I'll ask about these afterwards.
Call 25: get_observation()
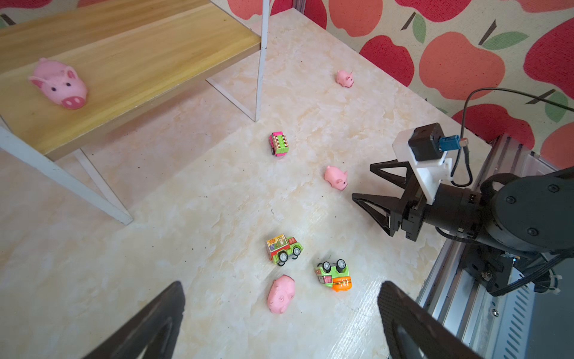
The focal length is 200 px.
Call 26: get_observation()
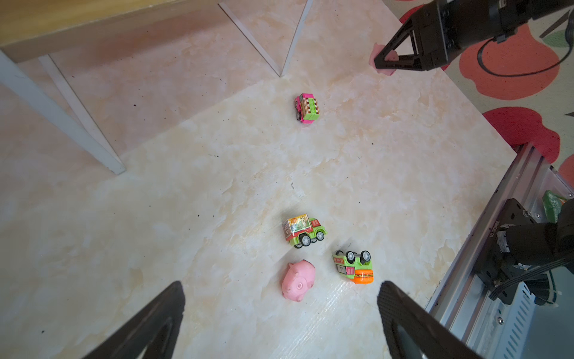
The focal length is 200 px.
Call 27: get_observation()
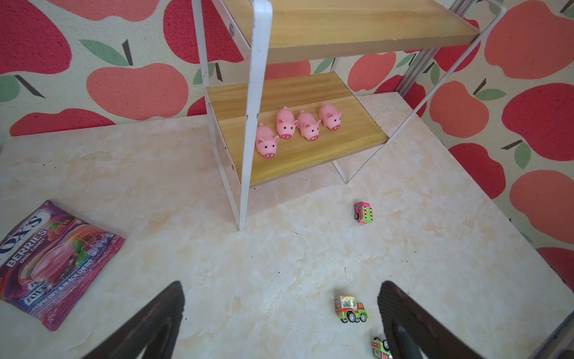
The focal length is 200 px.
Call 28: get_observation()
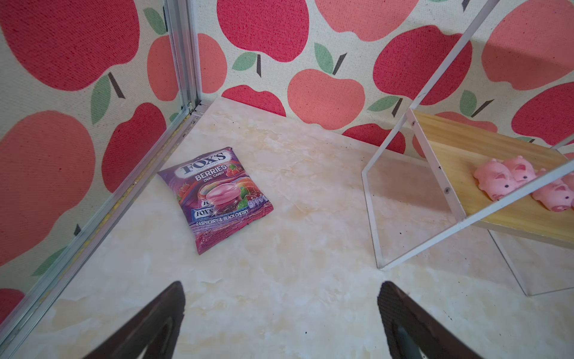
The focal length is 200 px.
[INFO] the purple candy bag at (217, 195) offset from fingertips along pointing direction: 206 millimeters
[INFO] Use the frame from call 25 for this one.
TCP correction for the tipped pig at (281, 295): Right by 1 millimeter; down by 168 millimeters
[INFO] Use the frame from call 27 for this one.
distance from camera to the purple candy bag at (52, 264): 297 millimeters
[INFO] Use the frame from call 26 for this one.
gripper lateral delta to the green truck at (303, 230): Right by 29 millimeters
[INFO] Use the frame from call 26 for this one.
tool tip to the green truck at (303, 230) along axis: 140 millimeters
